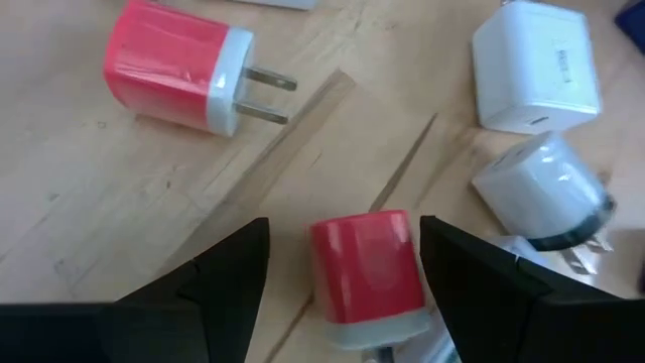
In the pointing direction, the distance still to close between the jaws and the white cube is 3.2 cm.
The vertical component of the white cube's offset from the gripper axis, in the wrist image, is 5.3 cm up.
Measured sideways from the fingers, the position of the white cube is 7.0 cm right.
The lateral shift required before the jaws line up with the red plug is 0.2 cm right.
